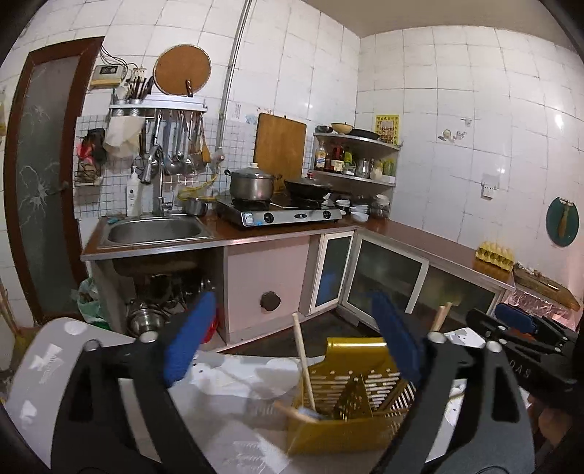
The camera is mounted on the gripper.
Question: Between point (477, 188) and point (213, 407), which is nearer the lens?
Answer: Point (213, 407).

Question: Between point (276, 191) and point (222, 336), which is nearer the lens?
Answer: Point (222, 336).

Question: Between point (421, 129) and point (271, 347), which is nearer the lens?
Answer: Point (271, 347).

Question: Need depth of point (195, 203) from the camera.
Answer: Approximately 4.0 ft.

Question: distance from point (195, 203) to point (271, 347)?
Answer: My estimate is 3.2 ft.

